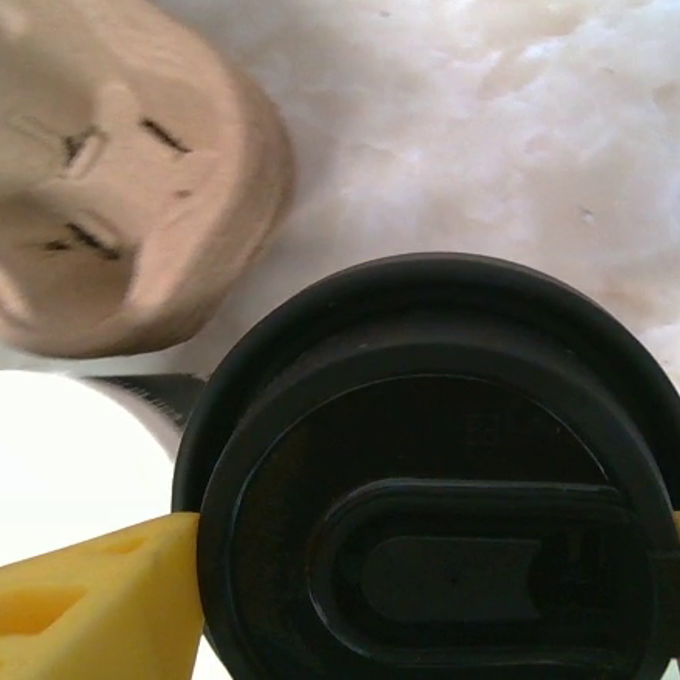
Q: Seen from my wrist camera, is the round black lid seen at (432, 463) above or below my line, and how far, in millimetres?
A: 18 millimetres up
